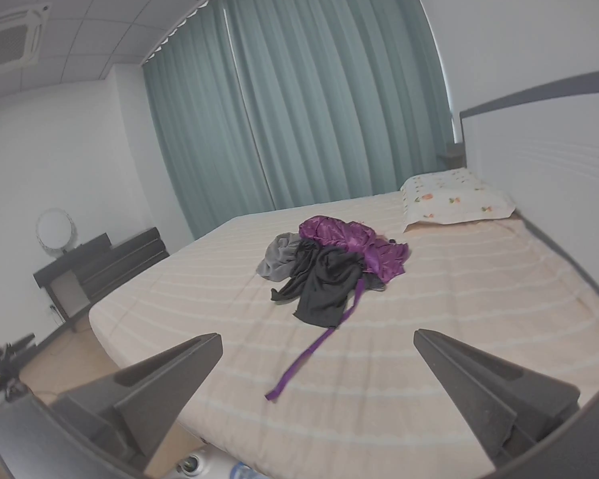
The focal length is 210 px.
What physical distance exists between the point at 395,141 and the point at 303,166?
813 mm

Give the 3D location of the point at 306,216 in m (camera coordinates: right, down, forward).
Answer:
(0.042, -0.144, 1.315)

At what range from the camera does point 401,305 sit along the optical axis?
1.391 feet

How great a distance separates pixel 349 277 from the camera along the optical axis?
1.789ft

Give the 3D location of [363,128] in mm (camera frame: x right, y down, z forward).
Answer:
(494, -878, 1465)

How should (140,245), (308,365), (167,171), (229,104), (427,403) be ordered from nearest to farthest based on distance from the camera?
(427,403)
(308,365)
(229,104)
(140,245)
(167,171)

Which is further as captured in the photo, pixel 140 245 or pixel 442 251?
pixel 140 245

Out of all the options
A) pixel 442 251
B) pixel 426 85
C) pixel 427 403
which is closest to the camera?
pixel 427 403

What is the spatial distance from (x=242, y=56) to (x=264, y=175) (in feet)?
3.963

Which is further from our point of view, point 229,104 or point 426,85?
point 229,104

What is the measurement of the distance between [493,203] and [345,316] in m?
0.694

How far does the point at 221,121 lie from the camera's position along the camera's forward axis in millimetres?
1938

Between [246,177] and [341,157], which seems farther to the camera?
[246,177]

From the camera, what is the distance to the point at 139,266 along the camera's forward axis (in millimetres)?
2274

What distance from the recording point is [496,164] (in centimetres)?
62.5

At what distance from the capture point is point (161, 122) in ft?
7.498

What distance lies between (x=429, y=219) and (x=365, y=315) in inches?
19.18

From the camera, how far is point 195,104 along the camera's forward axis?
6.463 feet

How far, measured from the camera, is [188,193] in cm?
260.8

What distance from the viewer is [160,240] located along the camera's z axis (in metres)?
2.572

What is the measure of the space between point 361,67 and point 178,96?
2137mm

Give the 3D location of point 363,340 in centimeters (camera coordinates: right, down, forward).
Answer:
(12.6, 20.1, 37.9)

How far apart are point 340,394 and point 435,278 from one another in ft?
1.177
